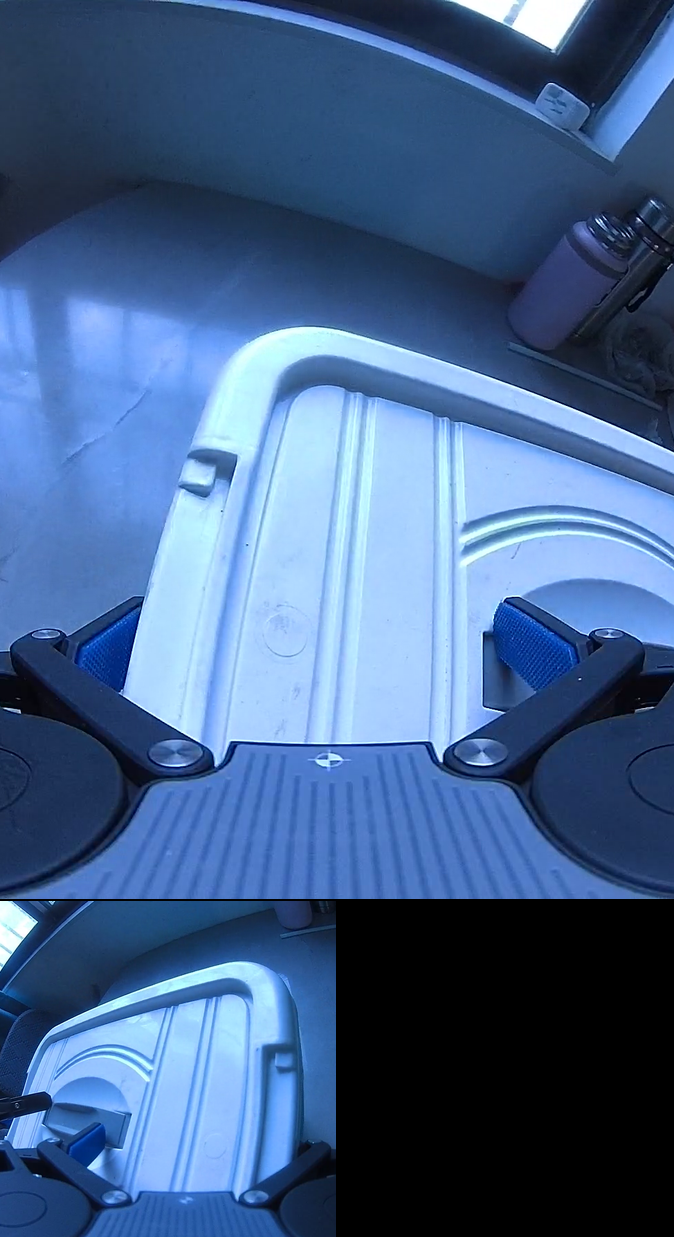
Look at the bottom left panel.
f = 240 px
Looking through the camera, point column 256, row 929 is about 37.4 cm away.
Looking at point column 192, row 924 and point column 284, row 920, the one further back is point column 192, row 924.
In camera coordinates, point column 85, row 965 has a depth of 72.9 cm.
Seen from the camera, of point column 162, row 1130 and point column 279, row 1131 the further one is point column 162, row 1130.
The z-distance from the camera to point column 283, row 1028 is 9.1 cm.
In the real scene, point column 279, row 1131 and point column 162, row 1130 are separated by 5.5 cm, point to point.
